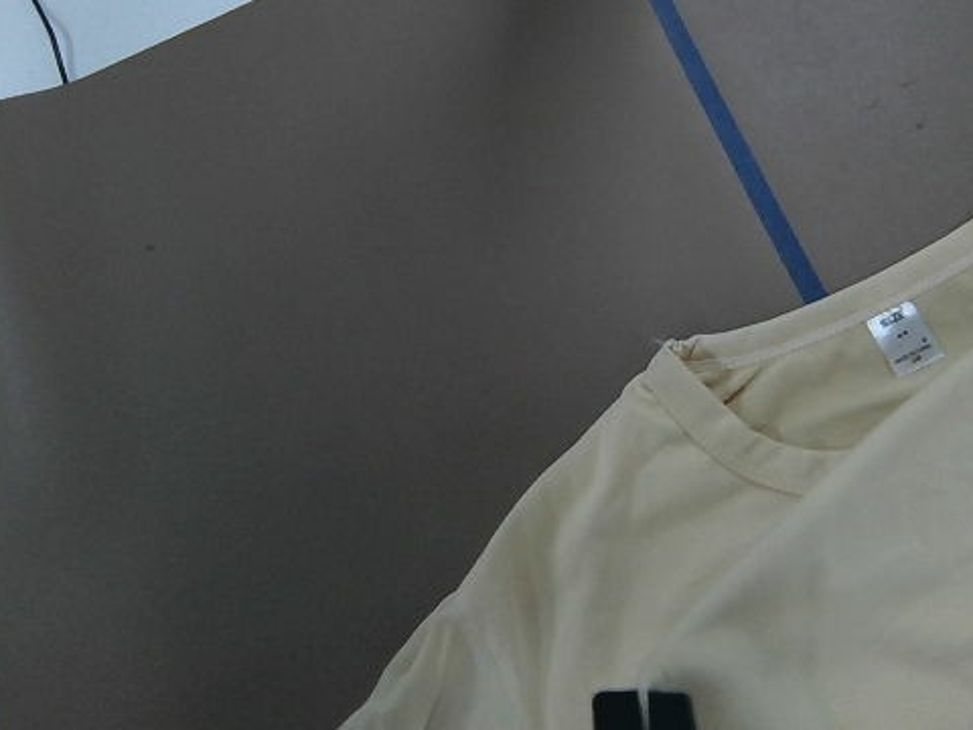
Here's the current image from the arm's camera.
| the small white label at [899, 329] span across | 20 millimetres. |
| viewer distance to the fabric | 326 millimetres. |
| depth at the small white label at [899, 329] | 375 millimetres. |
